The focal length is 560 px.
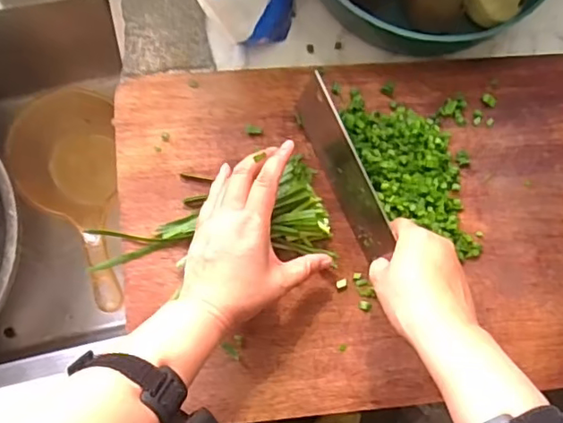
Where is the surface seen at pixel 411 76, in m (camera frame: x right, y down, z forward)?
(0.137, -0.140, 0.592)

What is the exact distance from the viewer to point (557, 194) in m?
0.57

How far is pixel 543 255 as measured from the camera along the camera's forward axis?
1.837 feet

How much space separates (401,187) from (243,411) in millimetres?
269

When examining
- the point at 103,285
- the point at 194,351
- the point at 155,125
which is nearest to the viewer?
the point at 194,351

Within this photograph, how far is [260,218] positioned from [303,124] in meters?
0.14

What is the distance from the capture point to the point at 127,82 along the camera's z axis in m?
0.59

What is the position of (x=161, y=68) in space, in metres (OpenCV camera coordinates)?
(-0.121, -0.146, 0.610)

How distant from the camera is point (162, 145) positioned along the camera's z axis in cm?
57.9

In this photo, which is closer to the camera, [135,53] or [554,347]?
[554,347]

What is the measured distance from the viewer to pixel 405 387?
544 millimetres

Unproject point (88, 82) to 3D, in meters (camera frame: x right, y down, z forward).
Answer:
(-0.259, -0.172, 0.810)

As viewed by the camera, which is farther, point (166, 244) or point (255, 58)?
point (255, 58)

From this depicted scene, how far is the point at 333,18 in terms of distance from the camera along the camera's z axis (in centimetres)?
62.5

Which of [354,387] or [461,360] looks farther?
[354,387]

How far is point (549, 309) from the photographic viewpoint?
1.816ft

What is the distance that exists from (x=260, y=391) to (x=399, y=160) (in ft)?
0.87

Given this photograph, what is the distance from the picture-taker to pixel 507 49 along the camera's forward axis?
625mm

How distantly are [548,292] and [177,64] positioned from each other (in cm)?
45.2

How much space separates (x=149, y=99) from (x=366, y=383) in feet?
1.17

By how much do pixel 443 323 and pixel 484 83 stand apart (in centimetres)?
29.9

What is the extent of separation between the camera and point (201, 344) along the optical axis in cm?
44.8

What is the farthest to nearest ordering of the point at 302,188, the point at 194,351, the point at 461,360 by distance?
the point at 302,188
the point at 194,351
the point at 461,360
